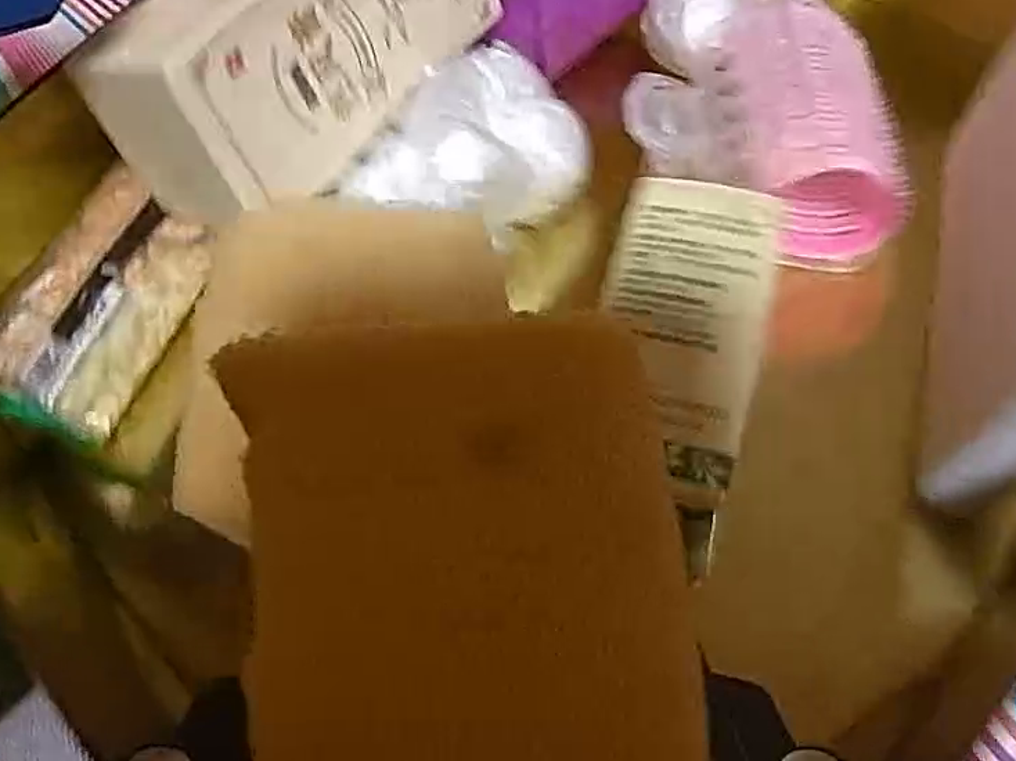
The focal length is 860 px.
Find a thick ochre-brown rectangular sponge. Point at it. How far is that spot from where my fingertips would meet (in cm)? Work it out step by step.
Where the fingertips would meet: at (486, 616), depth ≈ 12.9 cm
Thick ochre-brown rectangular sponge: at (471, 671), depth ≈ 8.0 cm
Ahead = object depth - fingertip depth = 8.0 - 12.9 = -4.9 cm
Right of the fingertips ≈ -0.2 cm
Down from the fingertips ≈ -0.8 cm
Distance = √(ahead² + right² + down²) = √((-4.9)² + (-0.2)² + (-0.8)²) = 5.0 cm
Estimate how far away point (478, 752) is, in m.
0.076
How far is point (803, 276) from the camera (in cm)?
18.4
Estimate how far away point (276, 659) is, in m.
0.082
